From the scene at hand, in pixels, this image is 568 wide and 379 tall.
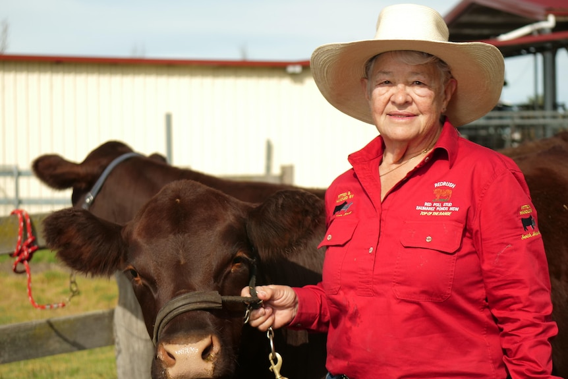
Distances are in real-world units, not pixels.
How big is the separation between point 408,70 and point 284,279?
1.42 m

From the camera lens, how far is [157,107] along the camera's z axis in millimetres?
14375

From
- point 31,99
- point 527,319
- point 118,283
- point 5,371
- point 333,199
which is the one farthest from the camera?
point 31,99

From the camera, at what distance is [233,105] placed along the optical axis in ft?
47.7

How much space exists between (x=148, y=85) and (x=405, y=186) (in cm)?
1258

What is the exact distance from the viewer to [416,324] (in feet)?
7.66

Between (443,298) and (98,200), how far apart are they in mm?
3685

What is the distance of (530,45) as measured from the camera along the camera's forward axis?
1397 centimetres

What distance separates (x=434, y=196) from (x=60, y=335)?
3369mm

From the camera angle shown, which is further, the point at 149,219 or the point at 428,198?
the point at 149,219

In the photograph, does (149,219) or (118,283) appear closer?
(149,219)

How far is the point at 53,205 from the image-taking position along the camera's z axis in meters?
13.1

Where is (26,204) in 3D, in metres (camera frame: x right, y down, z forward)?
(-5.44, 0.32, 13.27)

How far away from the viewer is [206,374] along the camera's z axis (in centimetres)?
247

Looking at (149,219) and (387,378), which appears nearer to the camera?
(387,378)

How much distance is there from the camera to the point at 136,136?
568 inches

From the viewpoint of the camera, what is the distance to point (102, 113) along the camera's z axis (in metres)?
14.3

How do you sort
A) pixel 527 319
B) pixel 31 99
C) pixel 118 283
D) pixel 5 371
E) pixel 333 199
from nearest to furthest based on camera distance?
pixel 527 319
pixel 333 199
pixel 118 283
pixel 5 371
pixel 31 99

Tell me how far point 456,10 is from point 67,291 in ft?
42.0

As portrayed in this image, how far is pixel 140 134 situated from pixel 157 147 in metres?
0.49

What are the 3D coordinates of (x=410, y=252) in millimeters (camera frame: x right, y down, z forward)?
(479, 239, 2369)

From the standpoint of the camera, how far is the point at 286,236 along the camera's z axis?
3.11 meters

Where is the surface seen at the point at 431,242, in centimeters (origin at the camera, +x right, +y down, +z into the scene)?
(55, 20, 233)
